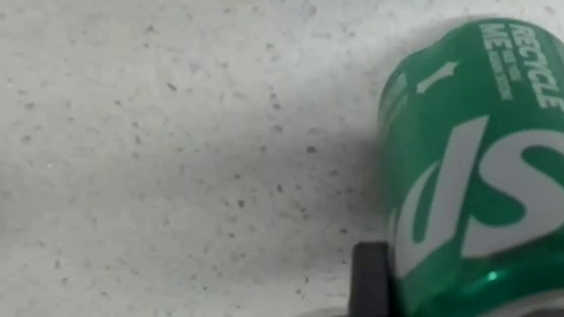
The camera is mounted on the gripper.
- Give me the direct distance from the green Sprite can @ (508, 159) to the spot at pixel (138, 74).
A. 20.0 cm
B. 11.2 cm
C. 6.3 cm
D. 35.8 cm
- B.
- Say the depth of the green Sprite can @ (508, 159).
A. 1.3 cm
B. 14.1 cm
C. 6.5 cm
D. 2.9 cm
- B.
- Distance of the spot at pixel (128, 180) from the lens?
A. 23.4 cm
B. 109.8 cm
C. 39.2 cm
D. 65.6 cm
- A.
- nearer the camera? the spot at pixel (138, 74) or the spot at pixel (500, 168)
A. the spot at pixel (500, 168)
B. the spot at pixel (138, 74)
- A.
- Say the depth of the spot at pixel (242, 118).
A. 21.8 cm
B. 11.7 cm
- A.
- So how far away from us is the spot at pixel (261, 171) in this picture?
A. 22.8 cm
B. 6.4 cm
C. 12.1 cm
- A.
